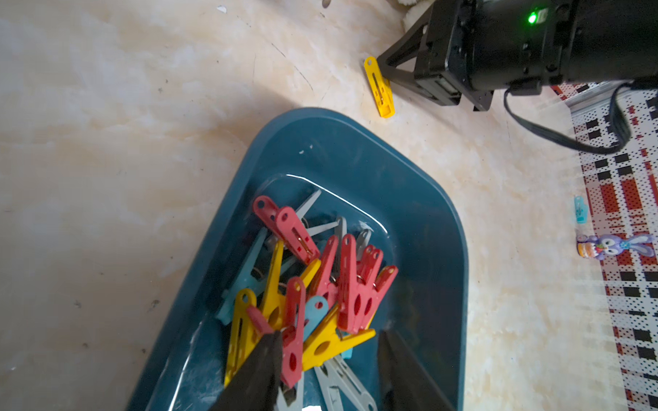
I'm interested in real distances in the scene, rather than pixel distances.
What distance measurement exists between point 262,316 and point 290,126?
94 mm

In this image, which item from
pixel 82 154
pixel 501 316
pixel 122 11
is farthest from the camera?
pixel 501 316

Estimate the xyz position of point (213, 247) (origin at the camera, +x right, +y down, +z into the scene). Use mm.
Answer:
(-44, 15, 93)

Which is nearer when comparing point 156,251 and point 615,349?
point 156,251

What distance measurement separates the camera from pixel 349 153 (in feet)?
0.531

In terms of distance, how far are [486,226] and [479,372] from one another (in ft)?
0.516

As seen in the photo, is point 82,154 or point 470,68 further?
point 470,68

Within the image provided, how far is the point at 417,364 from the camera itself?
7.4cm

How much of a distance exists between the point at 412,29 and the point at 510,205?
0.279 metres

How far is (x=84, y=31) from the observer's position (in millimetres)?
140

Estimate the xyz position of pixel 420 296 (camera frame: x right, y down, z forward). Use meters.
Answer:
(0.071, 0.067, 0.190)

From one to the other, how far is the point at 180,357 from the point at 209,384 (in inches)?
0.89

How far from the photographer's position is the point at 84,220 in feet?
0.409

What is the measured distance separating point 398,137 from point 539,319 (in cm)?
31.8

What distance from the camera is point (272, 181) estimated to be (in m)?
0.174

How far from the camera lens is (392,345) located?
0.271 ft

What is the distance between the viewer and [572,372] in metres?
0.358

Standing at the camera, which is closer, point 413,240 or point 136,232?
point 136,232

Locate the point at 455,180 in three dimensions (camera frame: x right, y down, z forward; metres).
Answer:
(0.156, -0.029, 0.301)

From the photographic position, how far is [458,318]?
6.37 inches

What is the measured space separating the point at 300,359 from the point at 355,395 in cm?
5.4

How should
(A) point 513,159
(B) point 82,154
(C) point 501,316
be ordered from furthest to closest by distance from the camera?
(A) point 513,159 → (C) point 501,316 → (B) point 82,154

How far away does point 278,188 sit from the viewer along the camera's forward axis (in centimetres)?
17.6
